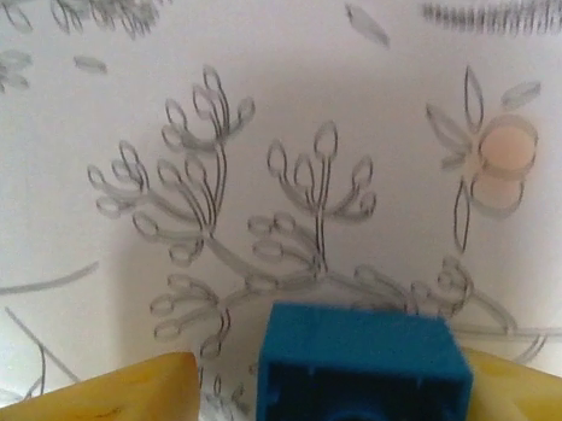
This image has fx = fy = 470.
Operator: What depth would a depth sensor at the camera report for the point at (539, 157)?
Options: 4 centimetres | 8 centimetres
Robot: 8 centimetres
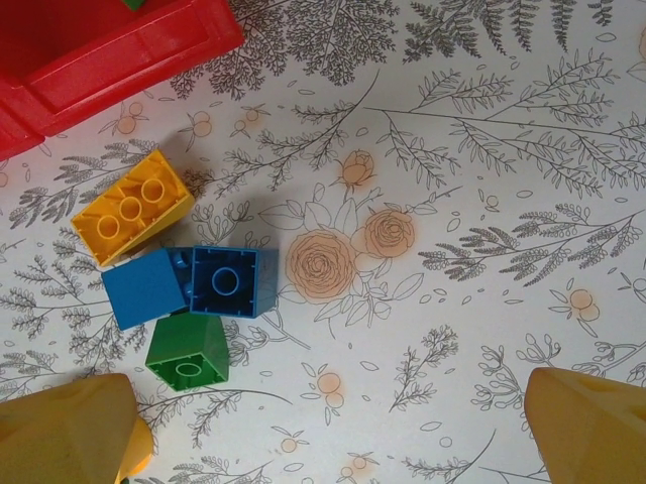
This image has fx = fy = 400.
Operator: What depth would a depth sensor at the camera report for the point at (457, 337)?
Options: 21 centimetres | 34 centimetres
Robot: 21 centimetres
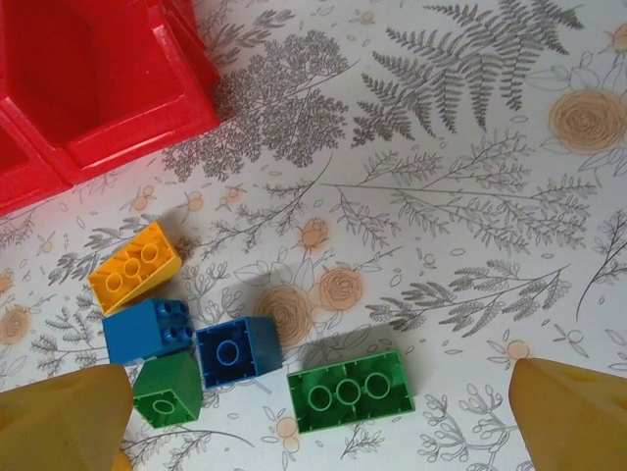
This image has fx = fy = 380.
Operator: What depth would a depth sensor at the camera report for the point at (353, 365)?
Options: 21 centimetres | 87 centimetres | 175 centimetres | 43 centimetres
Robot: 21 centimetres
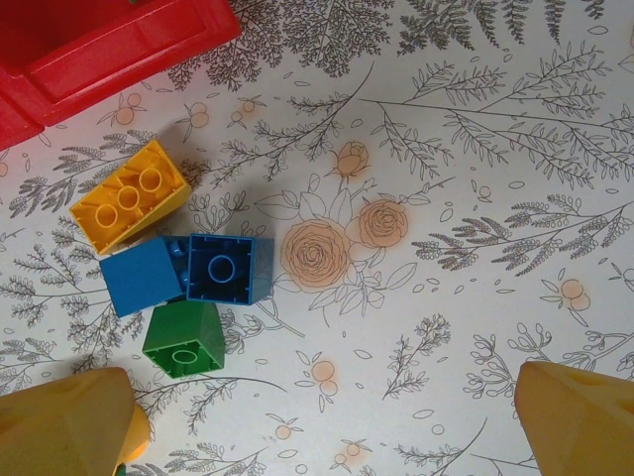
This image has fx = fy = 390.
Operator: What depth would a depth sensor at the camera report for the point at (390, 341)?
Options: 42 centimetres | 21 centimetres
Robot: 21 centimetres
